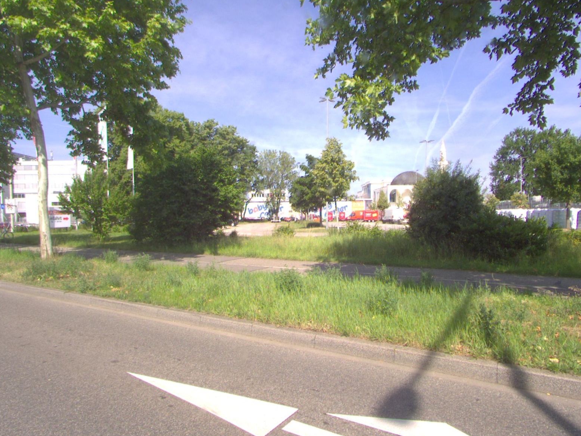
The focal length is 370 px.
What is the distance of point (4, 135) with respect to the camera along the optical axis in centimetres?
2058

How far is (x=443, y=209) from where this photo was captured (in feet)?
42.3

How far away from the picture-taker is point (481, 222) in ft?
38.6

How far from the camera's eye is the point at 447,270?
35.7ft

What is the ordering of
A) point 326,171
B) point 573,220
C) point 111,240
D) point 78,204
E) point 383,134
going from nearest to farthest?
point 383,134, point 326,171, point 78,204, point 111,240, point 573,220

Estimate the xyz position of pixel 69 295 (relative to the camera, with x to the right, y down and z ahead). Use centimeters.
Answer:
(-453, 153, 764)

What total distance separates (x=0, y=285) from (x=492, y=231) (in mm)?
14104

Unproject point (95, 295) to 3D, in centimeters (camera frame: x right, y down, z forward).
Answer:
(-386, 147, 738)

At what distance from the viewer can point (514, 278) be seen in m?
9.57

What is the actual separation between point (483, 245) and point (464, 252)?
0.63m

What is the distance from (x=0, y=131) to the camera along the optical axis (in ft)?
67.5

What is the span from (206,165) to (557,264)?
1524cm

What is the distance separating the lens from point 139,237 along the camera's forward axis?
20785 mm

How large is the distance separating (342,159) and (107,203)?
15509 millimetres

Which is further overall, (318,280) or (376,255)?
(376,255)

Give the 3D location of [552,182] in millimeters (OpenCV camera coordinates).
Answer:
(20080, -2588, 27763)

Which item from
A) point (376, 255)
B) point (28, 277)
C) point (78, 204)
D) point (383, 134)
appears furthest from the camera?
point (78, 204)

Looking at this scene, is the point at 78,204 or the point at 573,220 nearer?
the point at 78,204

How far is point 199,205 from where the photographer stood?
64.6 ft

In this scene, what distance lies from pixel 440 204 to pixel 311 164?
91.6ft

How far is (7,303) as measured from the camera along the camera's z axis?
7.44 meters

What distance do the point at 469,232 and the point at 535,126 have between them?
5.51m

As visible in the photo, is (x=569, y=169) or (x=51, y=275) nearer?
(x=51, y=275)
